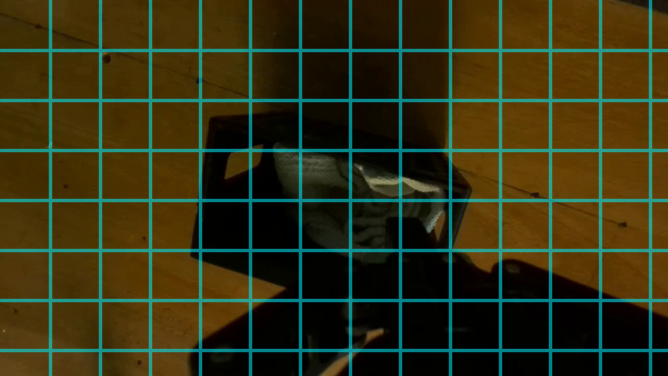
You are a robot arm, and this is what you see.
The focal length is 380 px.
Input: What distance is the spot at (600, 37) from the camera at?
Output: Around 26.8 cm
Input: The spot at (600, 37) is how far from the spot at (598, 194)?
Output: Around 11.4 cm
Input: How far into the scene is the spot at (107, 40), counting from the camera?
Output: Around 33.6 cm
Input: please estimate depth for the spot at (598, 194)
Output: Around 29.3 cm
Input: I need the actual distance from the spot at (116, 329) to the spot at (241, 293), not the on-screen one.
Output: Around 15.7 cm
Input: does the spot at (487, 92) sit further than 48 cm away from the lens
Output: No
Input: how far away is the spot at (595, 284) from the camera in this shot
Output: Around 31.0 cm
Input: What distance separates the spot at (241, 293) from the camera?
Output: Around 37.4 cm
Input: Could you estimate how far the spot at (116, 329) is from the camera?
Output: Around 41.2 cm
